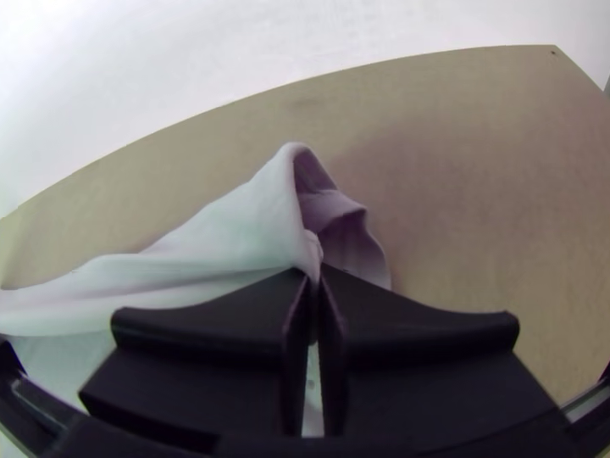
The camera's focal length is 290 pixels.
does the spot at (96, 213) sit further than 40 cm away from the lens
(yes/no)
No.
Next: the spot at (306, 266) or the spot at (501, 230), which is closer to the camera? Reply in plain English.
That would be the spot at (306, 266).
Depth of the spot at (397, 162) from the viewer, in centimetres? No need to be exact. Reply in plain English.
Maybe 19 cm.
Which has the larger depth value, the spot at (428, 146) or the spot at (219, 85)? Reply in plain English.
The spot at (219, 85) is farther.
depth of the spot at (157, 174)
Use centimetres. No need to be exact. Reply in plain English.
About 26 cm.
